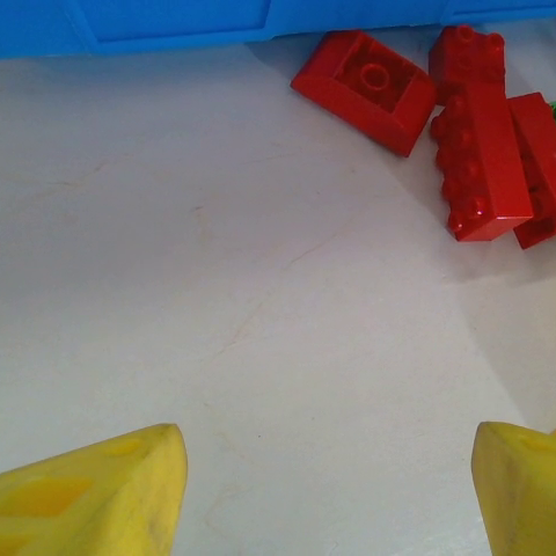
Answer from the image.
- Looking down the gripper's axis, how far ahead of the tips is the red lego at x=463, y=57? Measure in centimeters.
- 16.6 cm
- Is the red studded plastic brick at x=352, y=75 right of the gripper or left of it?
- right
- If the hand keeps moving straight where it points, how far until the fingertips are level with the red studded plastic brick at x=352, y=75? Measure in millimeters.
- 147 mm
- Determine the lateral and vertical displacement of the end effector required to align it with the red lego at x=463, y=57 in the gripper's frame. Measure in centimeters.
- right by 6.4 cm; up by 7.3 cm
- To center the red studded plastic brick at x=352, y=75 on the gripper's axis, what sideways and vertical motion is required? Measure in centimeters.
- right by 1.1 cm; up by 6.5 cm
